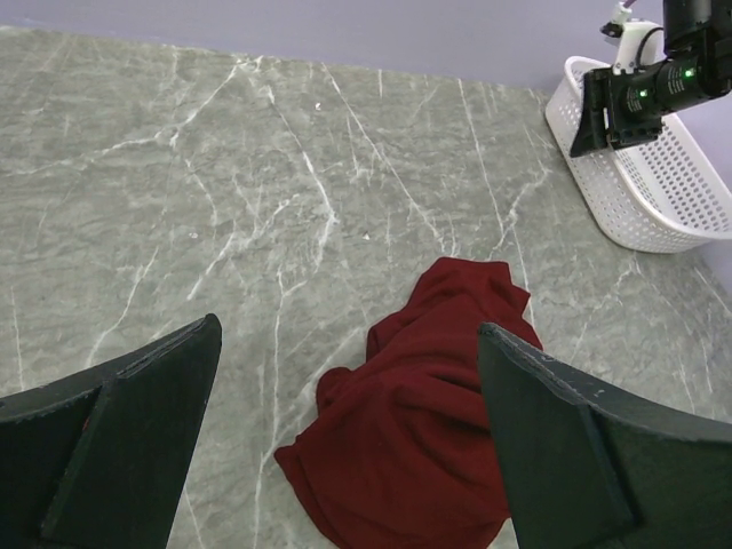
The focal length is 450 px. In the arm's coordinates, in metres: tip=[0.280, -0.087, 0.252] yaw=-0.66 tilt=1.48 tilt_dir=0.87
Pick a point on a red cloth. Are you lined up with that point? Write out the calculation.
Red cloth: pixel (392, 468)
Going straight down, the gripper lands at: (245, 465)
Offset right in the picture ≈ 0.094 m
Offset up in the picture ≈ -0.005 m
Picture right, in the arm's axes = (cos(yaw), sin(yaw)) = (cos(-0.66), sin(-0.66)) = (0.790, -0.613)
Picture up, in the arm's axes = (-sin(yaw), cos(yaw)) = (0.613, 0.790)
Move = offset right × picture right + offset up × picture up = 0.094 × (0.790, -0.613) + (-0.005) × (0.613, 0.790) = (0.071, -0.062) m
Goal = tip + move = (0.280, -0.087) + (0.071, -0.062) = (0.351, -0.149) m
Distance to move = √(0.071² + (-0.062)²) = 0.094 m
Lined up (within 0.02 m)? 0.094 ≥ 0.02, so no
